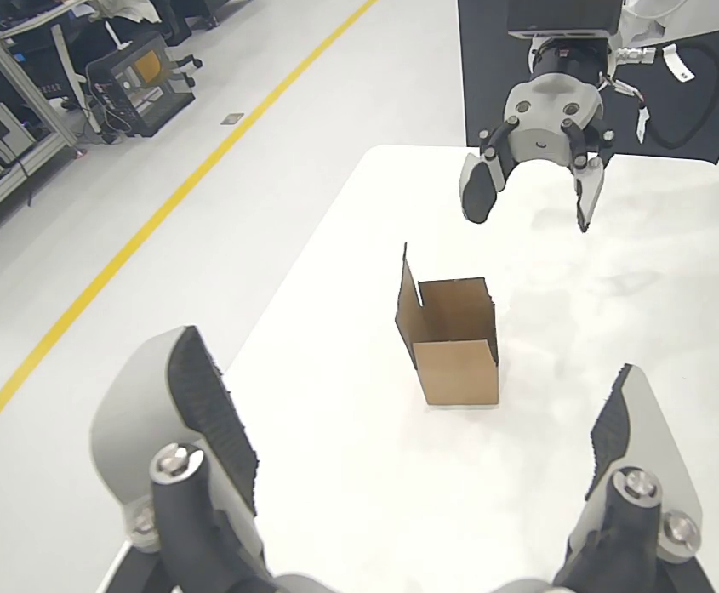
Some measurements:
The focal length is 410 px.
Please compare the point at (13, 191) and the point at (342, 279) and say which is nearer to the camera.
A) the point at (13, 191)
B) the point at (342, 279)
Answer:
B
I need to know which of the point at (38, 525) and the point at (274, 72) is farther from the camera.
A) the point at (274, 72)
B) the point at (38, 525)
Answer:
A
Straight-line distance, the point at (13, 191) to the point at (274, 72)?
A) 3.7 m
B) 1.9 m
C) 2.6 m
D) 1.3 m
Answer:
B
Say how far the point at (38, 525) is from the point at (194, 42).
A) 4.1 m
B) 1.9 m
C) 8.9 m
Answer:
A
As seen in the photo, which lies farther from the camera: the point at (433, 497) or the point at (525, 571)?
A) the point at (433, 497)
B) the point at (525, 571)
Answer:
A
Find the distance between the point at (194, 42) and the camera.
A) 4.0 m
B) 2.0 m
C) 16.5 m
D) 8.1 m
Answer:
A
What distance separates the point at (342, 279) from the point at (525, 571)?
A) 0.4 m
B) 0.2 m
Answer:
A
